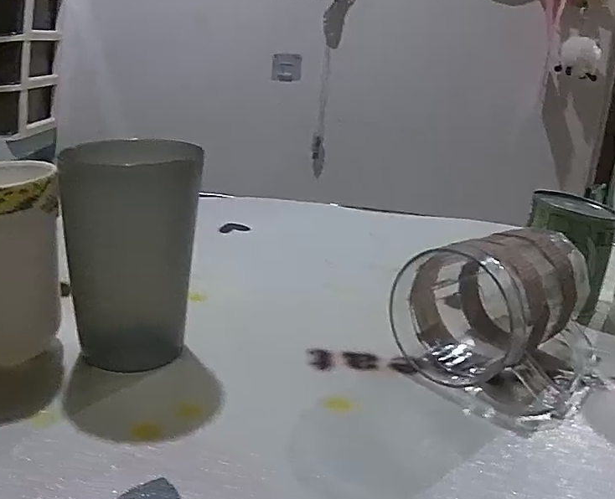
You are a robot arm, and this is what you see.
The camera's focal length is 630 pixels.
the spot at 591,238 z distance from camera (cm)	41.9
